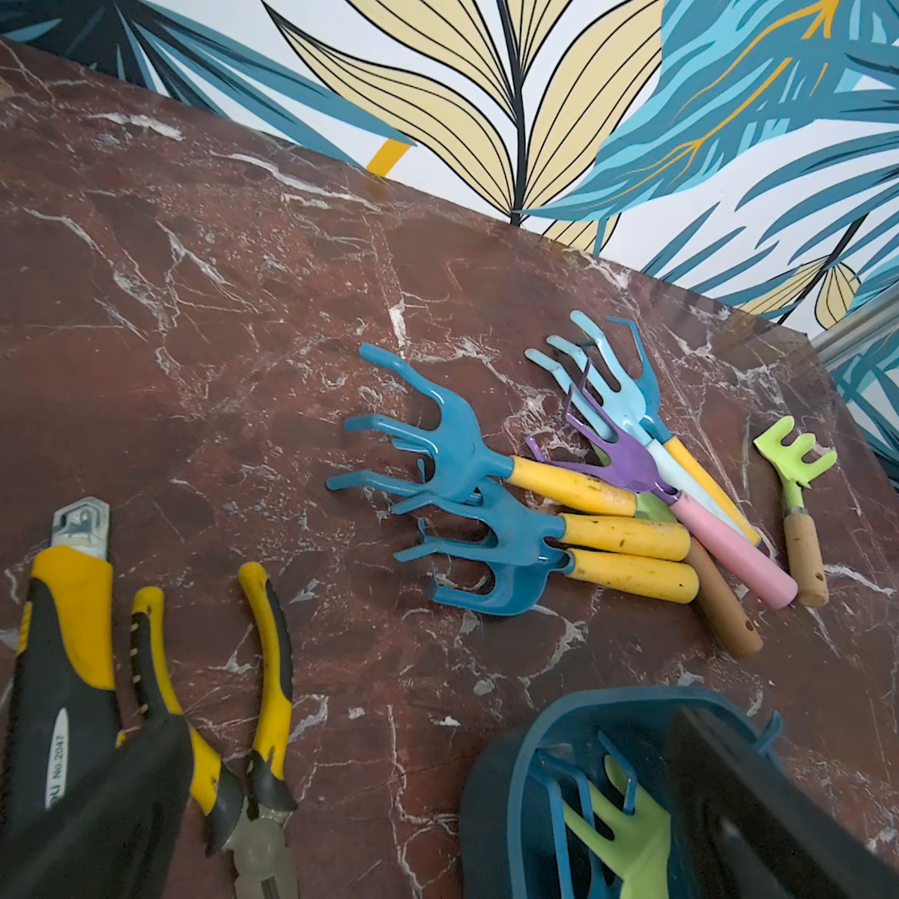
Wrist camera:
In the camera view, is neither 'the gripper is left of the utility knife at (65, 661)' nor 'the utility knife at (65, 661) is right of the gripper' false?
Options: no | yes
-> no
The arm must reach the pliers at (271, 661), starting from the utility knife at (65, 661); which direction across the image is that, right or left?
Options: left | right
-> right
